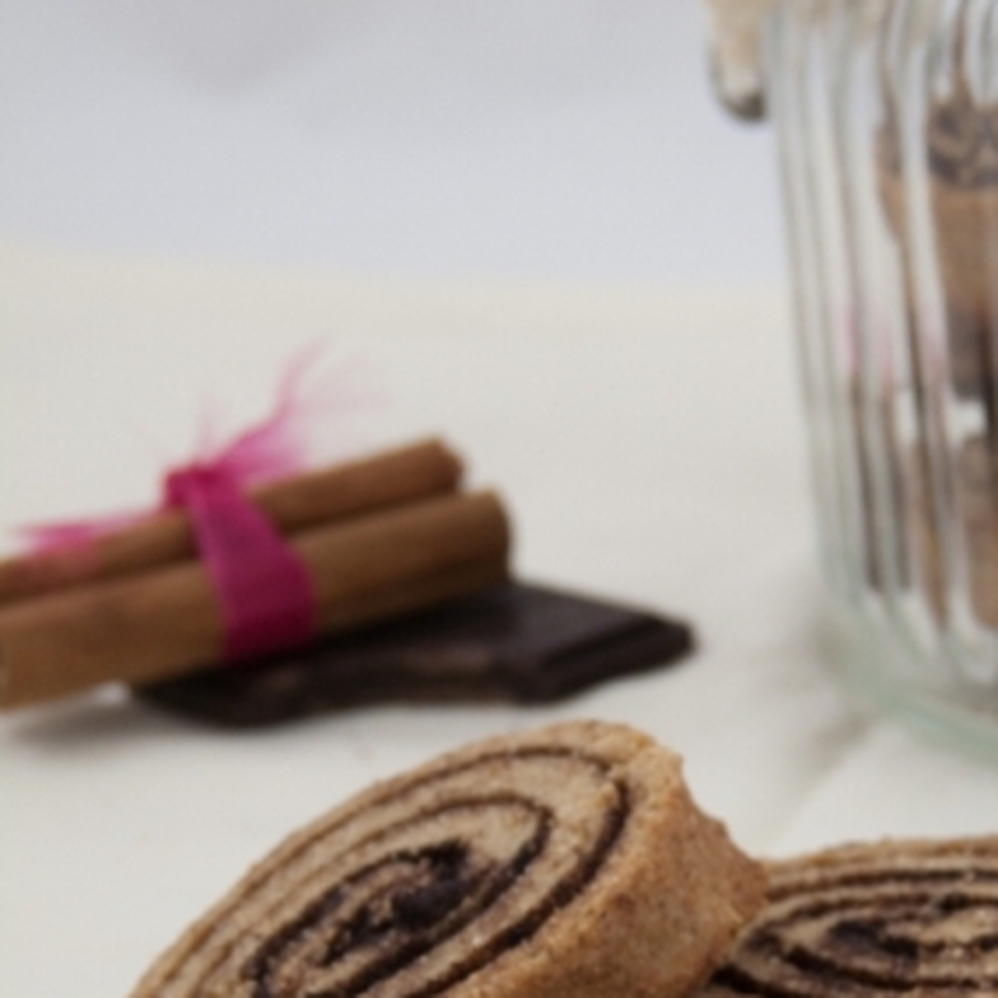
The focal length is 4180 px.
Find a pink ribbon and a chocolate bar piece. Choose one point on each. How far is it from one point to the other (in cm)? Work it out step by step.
Pink ribbon: pixel (232, 527), depth ~ 45.5 cm
Chocolate bar piece: pixel (439, 656), depth ~ 43.9 cm
Offset across the image ~ 2.8 cm
Depth offset = 45.5 - 43.9 = 1.6 cm
Total distance = sqrt(offset across the image**2 + depth offset**2) = sqrt(2.8**2 + 1.6**2) = 3.2 cm
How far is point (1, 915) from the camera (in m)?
0.390
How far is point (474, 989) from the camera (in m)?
0.303
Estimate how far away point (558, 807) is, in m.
0.324
